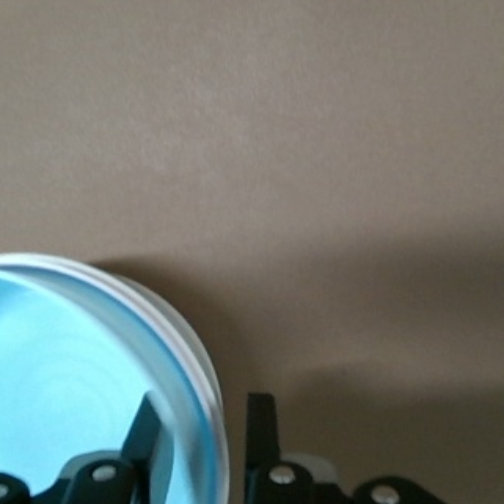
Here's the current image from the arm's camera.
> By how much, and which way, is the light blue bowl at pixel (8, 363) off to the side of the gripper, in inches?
2.9 inches to the left.
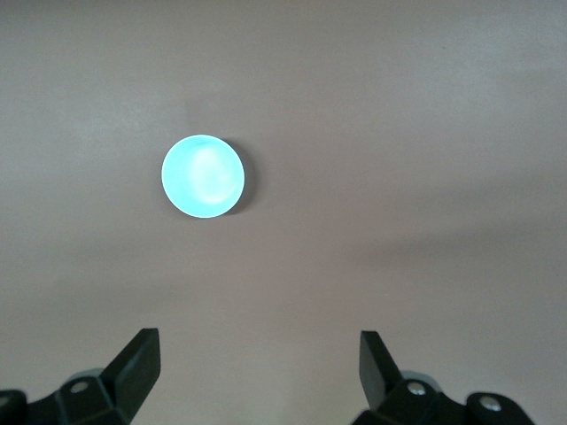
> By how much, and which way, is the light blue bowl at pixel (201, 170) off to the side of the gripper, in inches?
4.5 inches to the left.
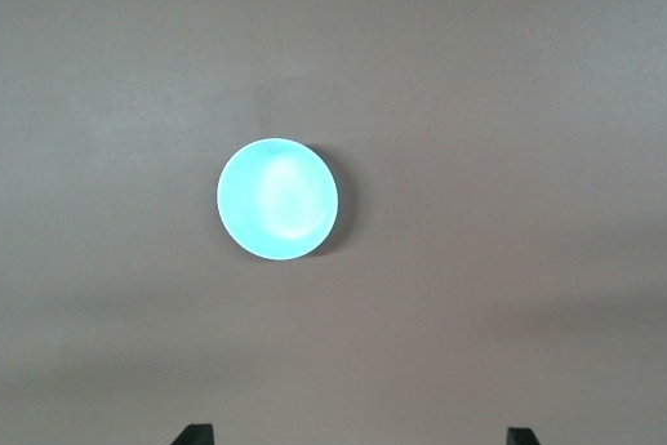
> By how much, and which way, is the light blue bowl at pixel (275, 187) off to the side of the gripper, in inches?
4.5 inches to the left.
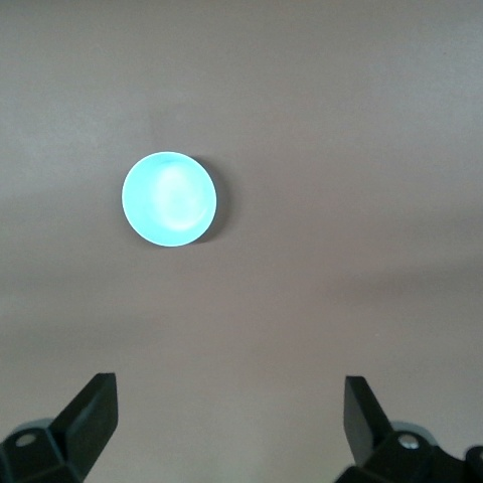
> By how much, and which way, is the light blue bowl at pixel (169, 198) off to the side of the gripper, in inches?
4.3 inches to the left.
